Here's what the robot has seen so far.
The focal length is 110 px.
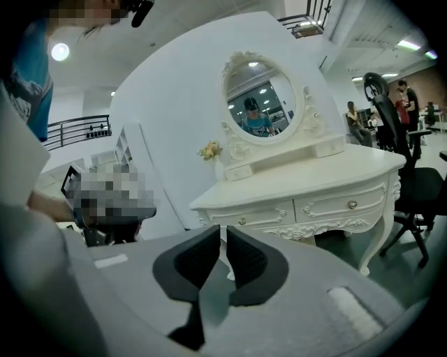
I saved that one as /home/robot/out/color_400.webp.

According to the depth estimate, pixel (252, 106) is 0.623 metres from the camera.
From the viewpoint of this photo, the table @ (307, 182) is 0.305 metres away.
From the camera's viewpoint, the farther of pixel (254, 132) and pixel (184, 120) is pixel (184, 120).
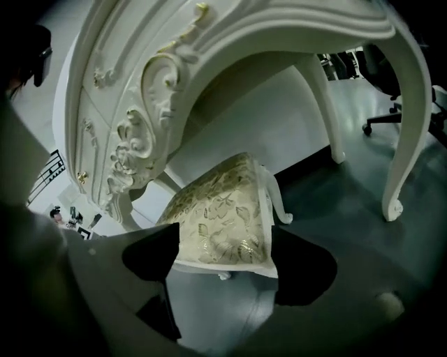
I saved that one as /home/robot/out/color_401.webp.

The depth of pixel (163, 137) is 0.090 metres.
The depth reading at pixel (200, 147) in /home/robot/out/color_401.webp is 0.534 metres.
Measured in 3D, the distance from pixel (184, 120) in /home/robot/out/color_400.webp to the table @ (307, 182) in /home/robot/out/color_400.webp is 1.009 metres.
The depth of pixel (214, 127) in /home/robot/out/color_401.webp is 0.464 metres.
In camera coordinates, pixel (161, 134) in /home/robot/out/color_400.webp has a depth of 1.069 metres.
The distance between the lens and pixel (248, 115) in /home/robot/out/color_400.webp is 0.649 metres.
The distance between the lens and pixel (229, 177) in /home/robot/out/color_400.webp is 0.680 metres.
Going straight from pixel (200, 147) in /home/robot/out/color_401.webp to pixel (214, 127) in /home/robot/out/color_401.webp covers 0.133 metres.
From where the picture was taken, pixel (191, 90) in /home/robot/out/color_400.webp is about 0.739 metres away.
